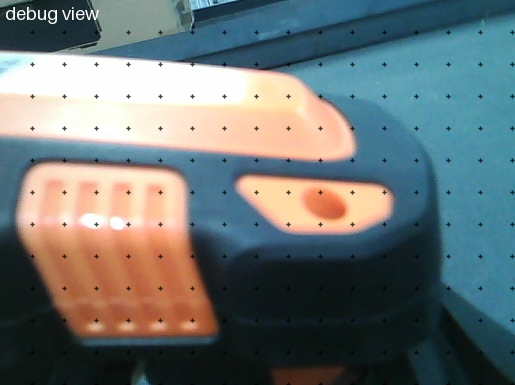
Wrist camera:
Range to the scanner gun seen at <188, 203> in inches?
2 inches
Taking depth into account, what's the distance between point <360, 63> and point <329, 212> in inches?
24 inches
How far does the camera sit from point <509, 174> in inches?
13 inches
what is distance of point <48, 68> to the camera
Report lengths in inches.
3 inches
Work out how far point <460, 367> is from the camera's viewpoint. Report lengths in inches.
3 inches
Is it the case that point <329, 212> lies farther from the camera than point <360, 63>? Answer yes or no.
no
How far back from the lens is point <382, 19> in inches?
25 inches
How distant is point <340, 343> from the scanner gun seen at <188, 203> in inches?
1 inch
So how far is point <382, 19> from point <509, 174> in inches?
15 inches
